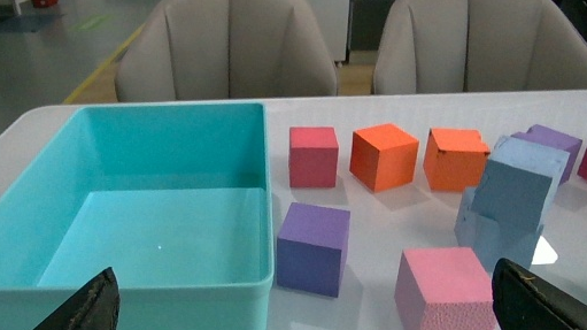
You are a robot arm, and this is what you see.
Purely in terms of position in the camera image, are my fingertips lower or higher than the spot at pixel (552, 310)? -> Higher.
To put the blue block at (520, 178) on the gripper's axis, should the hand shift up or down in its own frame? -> Down.
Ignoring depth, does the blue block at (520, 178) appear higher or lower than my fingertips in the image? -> Higher.
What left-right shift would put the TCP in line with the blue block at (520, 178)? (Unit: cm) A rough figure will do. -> Right 22 centimeters.
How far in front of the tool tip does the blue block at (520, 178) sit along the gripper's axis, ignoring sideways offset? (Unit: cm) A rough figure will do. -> Approximately 26 centimeters.
